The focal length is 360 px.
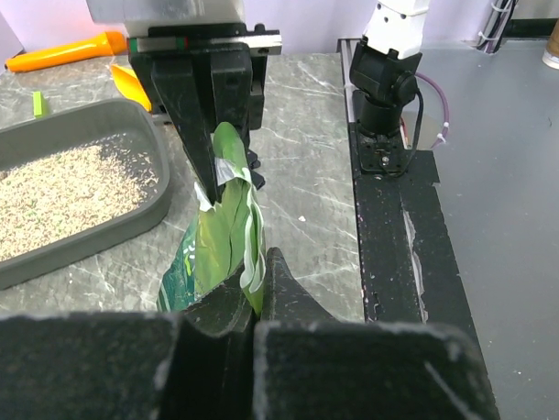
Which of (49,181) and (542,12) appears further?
(542,12)

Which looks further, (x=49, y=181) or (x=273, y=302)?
(x=49, y=181)

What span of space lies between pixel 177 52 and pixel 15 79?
0.76m

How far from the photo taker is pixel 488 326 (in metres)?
0.39

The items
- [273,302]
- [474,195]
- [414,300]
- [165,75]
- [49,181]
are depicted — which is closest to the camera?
[273,302]

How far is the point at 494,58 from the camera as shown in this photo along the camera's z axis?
2.315ft

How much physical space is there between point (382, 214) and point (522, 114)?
1.116 feet

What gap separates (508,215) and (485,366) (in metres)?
0.21

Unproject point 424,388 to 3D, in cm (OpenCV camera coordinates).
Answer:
(1.2, 1.5, 3.0)

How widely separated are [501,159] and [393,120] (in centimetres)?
17.6

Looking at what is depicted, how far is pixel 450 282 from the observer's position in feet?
1.38

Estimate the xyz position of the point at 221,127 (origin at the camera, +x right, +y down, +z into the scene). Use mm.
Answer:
(-33, -47, 207)

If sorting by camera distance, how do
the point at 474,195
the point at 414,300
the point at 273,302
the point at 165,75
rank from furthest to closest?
the point at 474,195 → the point at 414,300 → the point at 165,75 → the point at 273,302

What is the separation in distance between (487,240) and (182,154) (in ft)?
1.50

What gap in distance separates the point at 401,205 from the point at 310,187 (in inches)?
5.15

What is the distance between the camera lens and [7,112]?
66.6cm

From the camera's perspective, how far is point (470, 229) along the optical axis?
465mm

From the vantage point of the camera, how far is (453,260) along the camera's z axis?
0.44m

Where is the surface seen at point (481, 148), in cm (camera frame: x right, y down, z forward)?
(31.6, -9.7, 55.5)

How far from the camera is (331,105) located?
2.094ft

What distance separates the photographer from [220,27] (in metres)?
0.18

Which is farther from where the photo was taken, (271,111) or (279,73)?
(279,73)

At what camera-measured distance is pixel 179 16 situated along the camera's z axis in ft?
0.44
